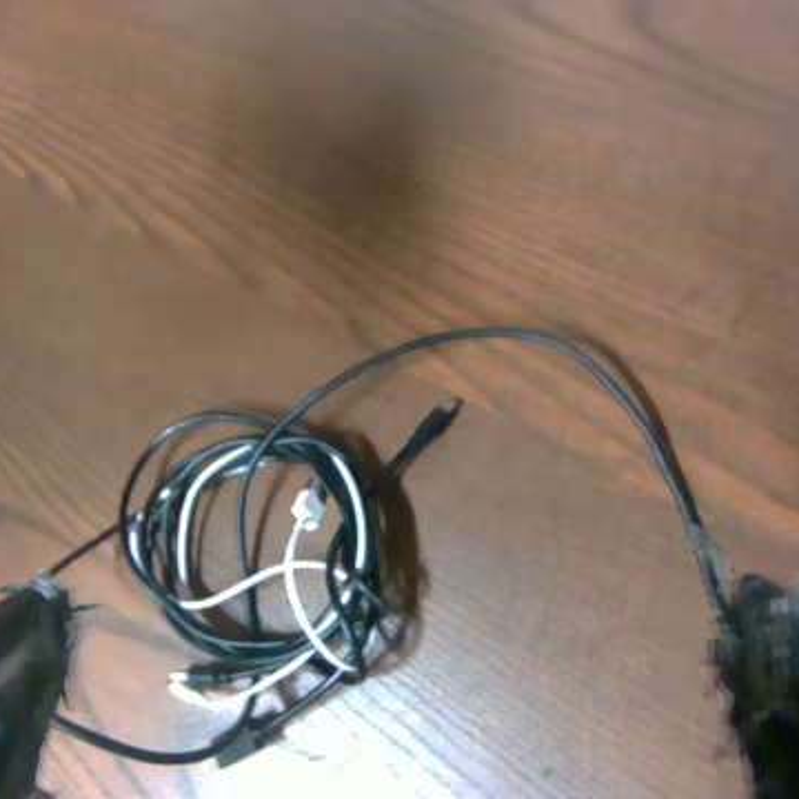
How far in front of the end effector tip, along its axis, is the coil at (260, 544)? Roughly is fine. 24 cm
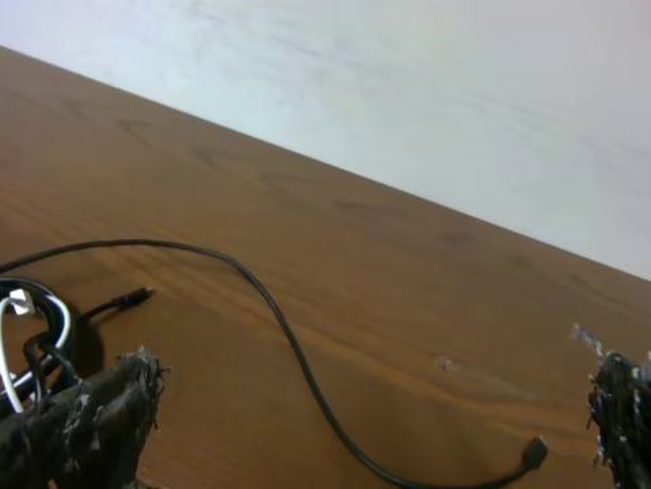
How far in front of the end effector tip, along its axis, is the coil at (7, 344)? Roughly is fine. 14 cm
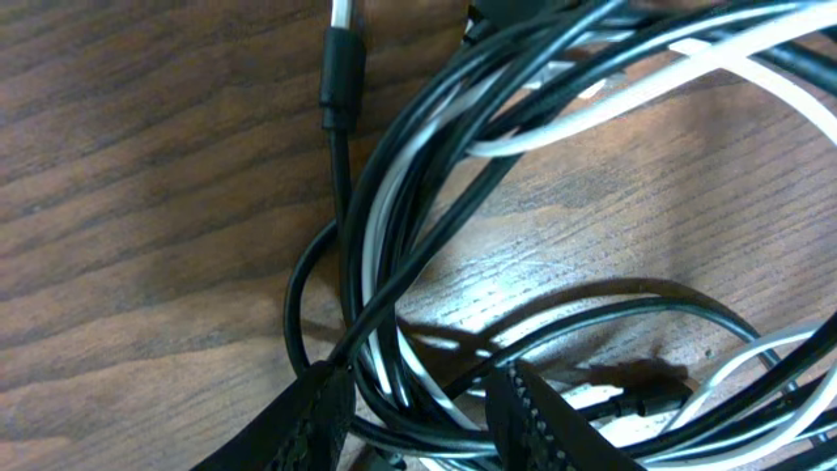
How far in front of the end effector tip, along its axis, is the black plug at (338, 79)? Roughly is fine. 4 cm
